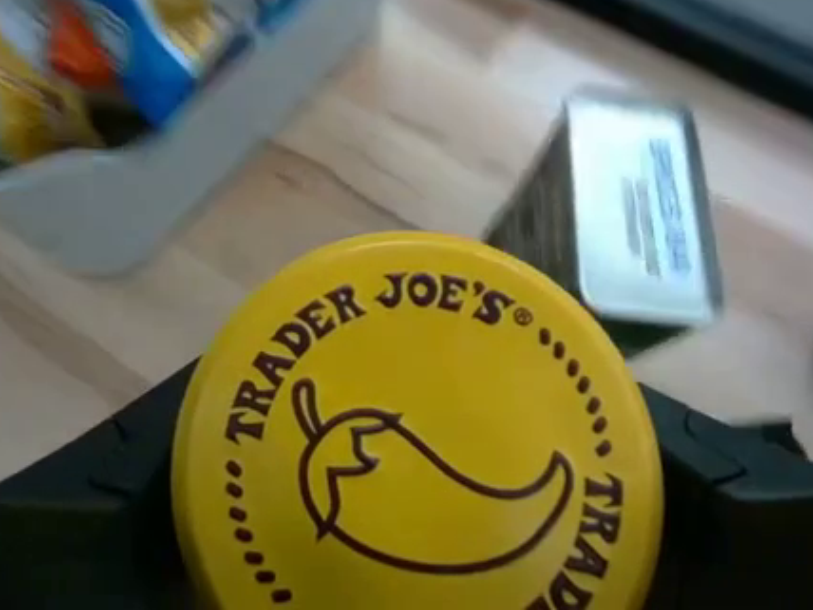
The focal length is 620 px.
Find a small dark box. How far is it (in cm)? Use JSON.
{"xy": [622, 221], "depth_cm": 14.2}
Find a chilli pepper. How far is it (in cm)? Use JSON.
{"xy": [422, 430], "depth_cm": 5.9}
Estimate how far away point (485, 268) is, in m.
0.063
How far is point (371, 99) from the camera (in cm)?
25.2
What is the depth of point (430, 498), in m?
0.058
